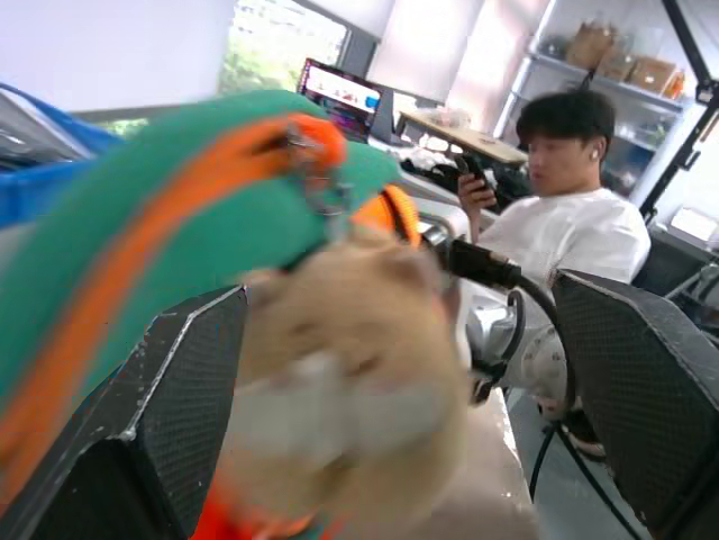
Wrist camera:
1. Is the spot at (609, 282) nearer to the point the photo was taken from than the spot at (634, 216)?
yes
2. Please tell me whether the spot at (582, 204) or the spot at (689, 403) is farther from the camera.
the spot at (582, 204)
3. Depth of the spot at (602, 118) from the viewer? Roughly is fine.
36 in
4. Please tell me the depth of the spot at (206, 325) as seen from the camera. Roughly is fine.
3 in
